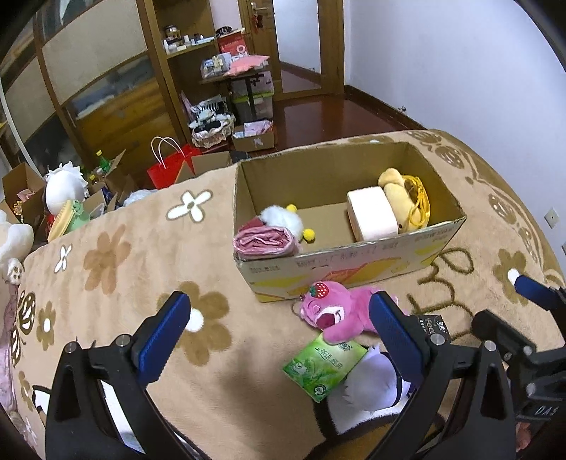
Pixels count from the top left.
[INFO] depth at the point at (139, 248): 33.0 cm
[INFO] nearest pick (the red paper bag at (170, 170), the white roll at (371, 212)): the white roll
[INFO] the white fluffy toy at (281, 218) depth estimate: 27.2 cm
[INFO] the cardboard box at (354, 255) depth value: 18.1 cm
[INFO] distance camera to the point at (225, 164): 78.9 cm
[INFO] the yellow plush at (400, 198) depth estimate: 24.8 cm
